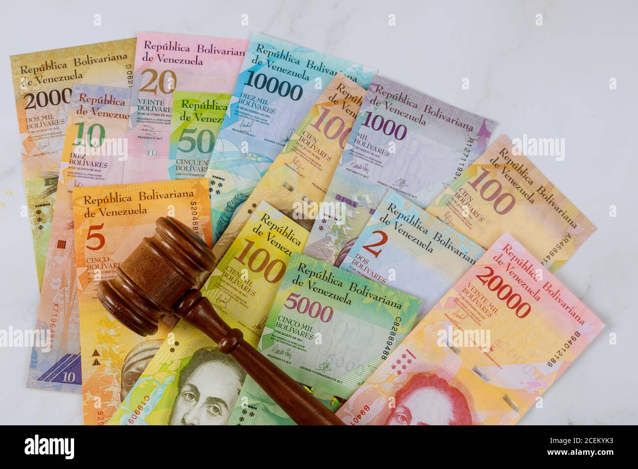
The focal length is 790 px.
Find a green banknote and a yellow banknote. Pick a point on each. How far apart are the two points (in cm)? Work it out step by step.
Green banknote: pixel (326, 335), depth ~ 40.3 cm
Yellow banknote: pixel (480, 348), depth ~ 40.3 cm
Offset in the image plane ~ 7.9 cm
Depth offset = 40.3 - 40.3 = 0.0 cm
Straight-line distance = sqrt(offset in the image plane**2 + depth offset**2) = sqrt(7.9**2 + 0.0**2) = 7.9 cm
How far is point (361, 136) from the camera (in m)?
0.41
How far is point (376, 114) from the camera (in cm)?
40.9
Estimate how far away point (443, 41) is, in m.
0.41
